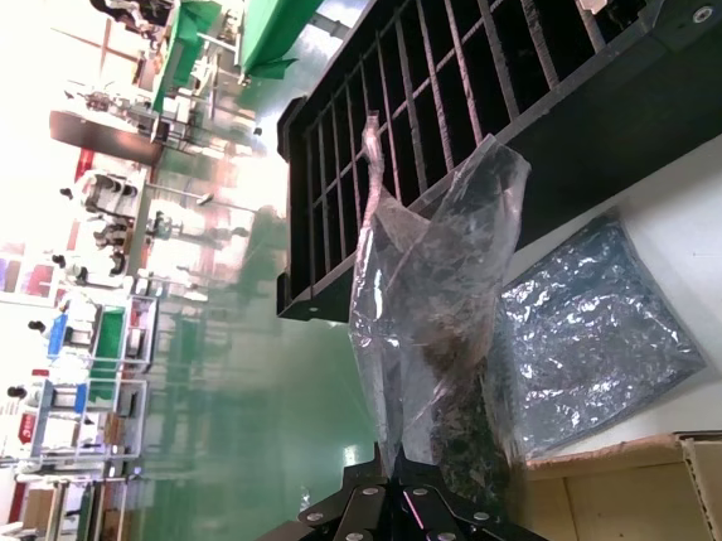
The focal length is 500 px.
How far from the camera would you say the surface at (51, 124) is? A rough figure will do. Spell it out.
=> Six hundred forty-six centimetres
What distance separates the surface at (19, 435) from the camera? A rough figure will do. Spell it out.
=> Six hundred one centimetres
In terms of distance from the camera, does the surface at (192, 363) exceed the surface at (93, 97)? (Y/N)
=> N
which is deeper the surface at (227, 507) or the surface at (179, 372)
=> The surface at (179, 372)
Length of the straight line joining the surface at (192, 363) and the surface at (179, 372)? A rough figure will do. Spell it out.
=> Fifty centimetres
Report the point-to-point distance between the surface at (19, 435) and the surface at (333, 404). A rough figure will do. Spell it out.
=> Five hundred thirty-six centimetres
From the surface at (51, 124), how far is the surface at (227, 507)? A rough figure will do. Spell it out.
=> Five hundred fifty-two centimetres
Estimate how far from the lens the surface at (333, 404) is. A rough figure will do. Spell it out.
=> Two hundred sixty-nine centimetres
